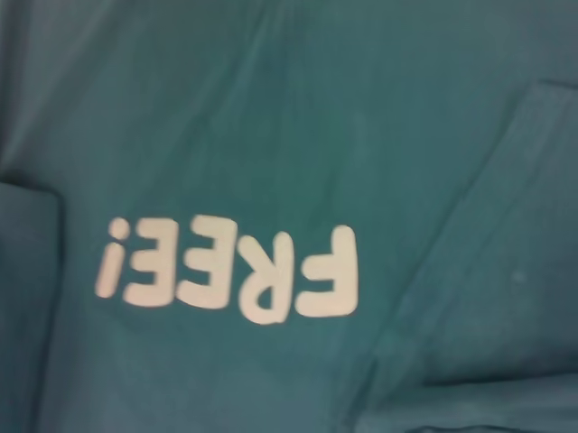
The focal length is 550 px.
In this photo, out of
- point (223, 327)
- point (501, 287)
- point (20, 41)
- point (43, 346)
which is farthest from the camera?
point (20, 41)

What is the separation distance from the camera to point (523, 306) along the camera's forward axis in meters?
0.253

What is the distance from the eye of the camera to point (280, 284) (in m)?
0.307

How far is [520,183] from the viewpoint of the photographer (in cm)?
26.2

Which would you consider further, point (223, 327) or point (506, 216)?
point (223, 327)

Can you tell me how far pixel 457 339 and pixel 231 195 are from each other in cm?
15.3

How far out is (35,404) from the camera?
1.200ft

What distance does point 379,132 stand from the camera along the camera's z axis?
0.298 meters

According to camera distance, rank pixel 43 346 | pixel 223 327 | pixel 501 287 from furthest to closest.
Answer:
1. pixel 43 346
2. pixel 223 327
3. pixel 501 287

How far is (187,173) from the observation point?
1.146 feet

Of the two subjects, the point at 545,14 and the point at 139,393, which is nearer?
the point at 545,14

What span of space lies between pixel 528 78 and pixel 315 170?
0.386 ft

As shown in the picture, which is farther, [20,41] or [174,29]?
[20,41]

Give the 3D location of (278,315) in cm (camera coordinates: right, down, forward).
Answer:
(-0.9, 5.4, 30.4)

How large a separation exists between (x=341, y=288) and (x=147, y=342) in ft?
0.428

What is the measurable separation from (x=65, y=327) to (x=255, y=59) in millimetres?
216

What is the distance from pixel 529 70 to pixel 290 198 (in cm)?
13.9

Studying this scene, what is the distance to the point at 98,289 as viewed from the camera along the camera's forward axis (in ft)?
1.190

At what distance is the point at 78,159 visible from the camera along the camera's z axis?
393 mm

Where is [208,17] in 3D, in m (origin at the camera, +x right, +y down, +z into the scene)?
(-0.058, -0.134, 0.367)

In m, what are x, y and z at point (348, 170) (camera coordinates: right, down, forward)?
(0.030, -0.026, 0.302)

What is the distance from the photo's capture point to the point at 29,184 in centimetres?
40.8

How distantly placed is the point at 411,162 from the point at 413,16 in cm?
8.3
